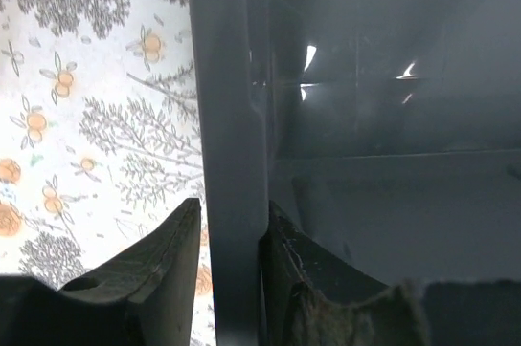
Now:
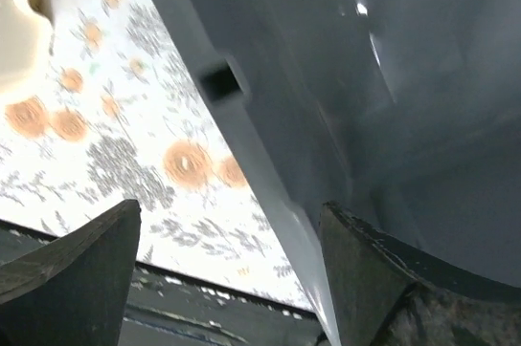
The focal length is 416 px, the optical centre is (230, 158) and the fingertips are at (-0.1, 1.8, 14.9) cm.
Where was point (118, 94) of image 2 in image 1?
[63, 189]
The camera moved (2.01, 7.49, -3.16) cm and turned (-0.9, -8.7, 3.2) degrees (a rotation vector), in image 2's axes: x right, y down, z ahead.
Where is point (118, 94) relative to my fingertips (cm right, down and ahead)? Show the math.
Same point in image 1: (63, 189)
Lens distortion: small
Corrected for the turn = (63, 189) rotated by (0.9, 8.7, -3.2) degrees = (134, 188)
Parallax in y = 188 - 94 = 94 px
Pixels from centre = 188 - 158 = 30 px
Depth = (focal length * move down - pixels from centre * move ahead) / parallax = (416 * 7.49 - 30 * (-3.16)) / 94 = (3115.84 - (-94.8)) / 94 = 3210.64 / 94 = 34.2 cm
Right of the camera = (x - centre x) * depth / focal length = (118 - 230) * 34.2 / 416 = -9.2 cm
Down from the camera = (y - centre y) * depth / focal length = (94 - 158) * 34.2 / 416 = -5.3 cm
Offset = (right, down, depth) - fingertips = (-9.2, -5.3, 34.2) - (-0.1, 1.8, 14.9) = (-9.1, -7.1, 19.3) cm
Would closing now pinch that exact spot? no
